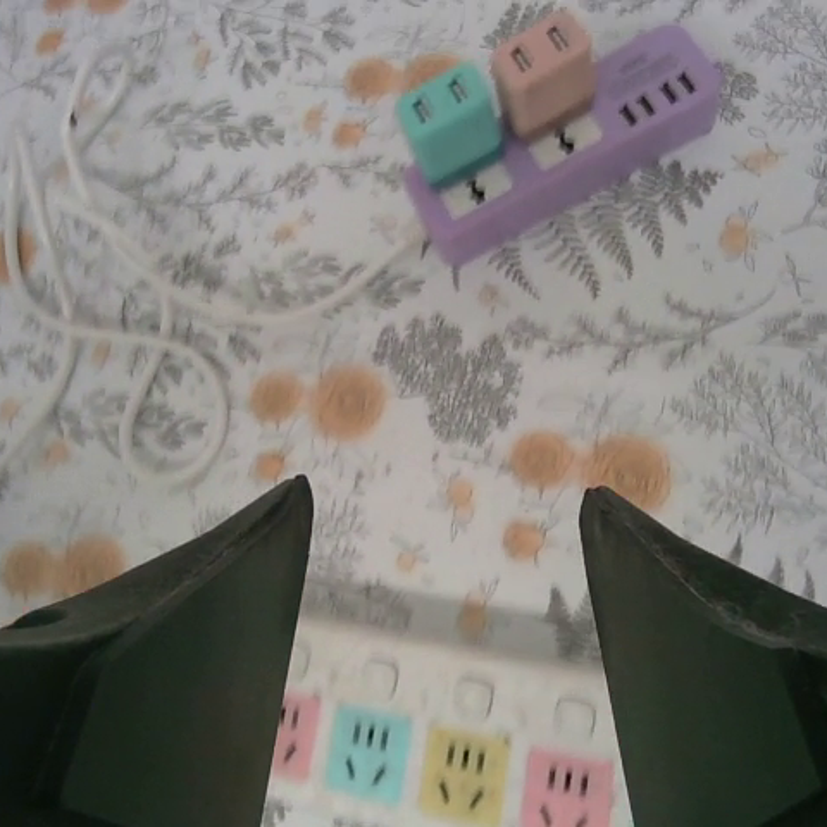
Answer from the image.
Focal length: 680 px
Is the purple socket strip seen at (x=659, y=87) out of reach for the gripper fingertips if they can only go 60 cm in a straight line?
no

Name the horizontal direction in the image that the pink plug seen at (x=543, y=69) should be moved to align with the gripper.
left

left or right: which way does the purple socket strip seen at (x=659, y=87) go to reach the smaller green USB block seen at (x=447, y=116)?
left

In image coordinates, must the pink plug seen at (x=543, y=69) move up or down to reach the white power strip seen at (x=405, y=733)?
down

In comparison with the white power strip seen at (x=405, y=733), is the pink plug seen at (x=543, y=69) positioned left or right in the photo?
right

